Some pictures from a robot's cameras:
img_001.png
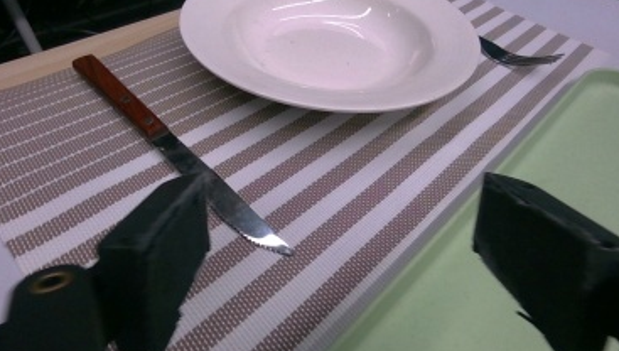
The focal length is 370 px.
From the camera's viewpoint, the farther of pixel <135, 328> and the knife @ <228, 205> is the knife @ <228, 205>.
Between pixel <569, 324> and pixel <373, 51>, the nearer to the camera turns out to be pixel <569, 324>.
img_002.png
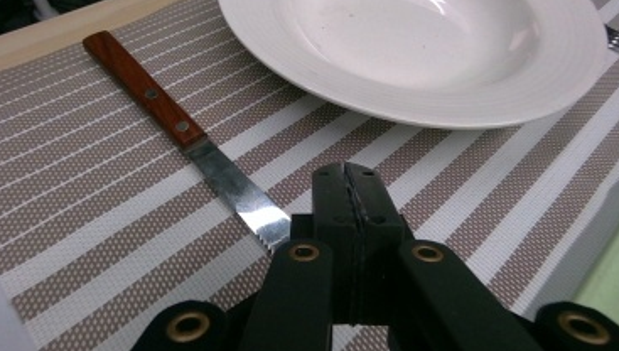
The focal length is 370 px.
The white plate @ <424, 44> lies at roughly 22 cm from the camera.
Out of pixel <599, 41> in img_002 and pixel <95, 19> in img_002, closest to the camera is pixel <599, 41> in img_002.
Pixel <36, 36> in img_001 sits 127 cm from the camera.
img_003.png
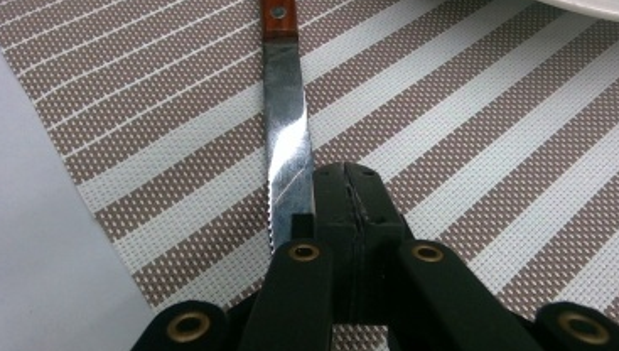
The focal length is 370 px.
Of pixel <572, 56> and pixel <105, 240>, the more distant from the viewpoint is pixel <572, 56>.
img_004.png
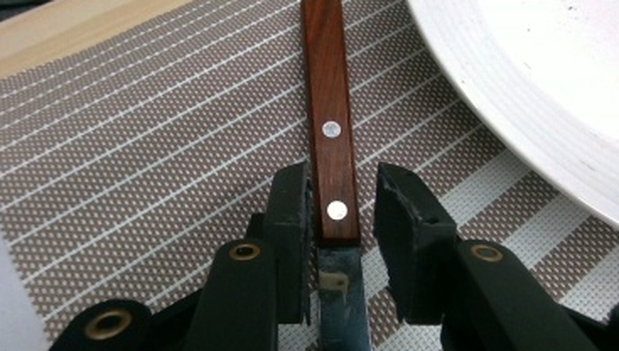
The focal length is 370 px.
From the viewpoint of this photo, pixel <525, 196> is 12 cm away.
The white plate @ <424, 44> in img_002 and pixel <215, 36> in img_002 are 13 cm apart.
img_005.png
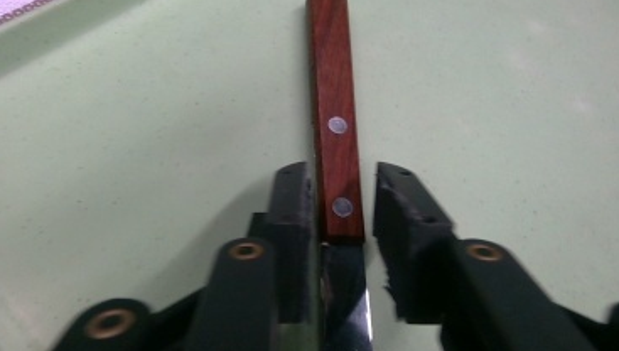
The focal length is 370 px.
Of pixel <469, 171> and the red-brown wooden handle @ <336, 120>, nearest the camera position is the red-brown wooden handle @ <336, 120>.
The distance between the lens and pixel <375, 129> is 13 cm.
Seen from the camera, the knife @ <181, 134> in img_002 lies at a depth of 17 cm.
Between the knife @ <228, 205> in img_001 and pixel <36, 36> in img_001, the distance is 150 cm.
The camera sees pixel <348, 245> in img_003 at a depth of 8 cm.
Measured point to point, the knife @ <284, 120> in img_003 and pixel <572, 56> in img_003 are 12 cm apart.
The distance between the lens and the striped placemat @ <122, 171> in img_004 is 12 cm.
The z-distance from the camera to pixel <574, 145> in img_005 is 14 cm.
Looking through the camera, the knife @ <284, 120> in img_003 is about 12 cm away.
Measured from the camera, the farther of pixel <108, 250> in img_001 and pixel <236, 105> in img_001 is pixel <236, 105> in img_001.
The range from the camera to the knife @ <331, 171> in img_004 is 10 cm.
